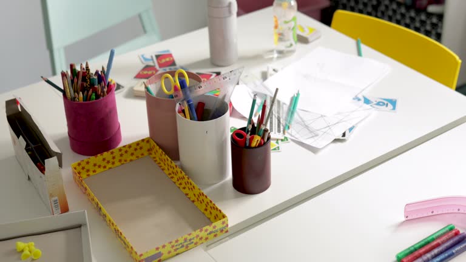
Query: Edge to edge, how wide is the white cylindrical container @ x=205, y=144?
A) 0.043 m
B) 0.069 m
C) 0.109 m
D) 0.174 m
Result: B
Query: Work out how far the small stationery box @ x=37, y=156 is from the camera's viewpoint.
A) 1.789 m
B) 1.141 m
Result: B
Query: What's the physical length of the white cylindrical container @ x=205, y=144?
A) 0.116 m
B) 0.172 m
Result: A
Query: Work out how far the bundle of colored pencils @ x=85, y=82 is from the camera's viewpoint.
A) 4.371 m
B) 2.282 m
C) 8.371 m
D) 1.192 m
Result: D
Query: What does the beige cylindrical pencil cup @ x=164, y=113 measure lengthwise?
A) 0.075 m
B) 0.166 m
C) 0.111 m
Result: C
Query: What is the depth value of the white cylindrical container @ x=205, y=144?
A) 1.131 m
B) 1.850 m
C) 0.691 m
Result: A
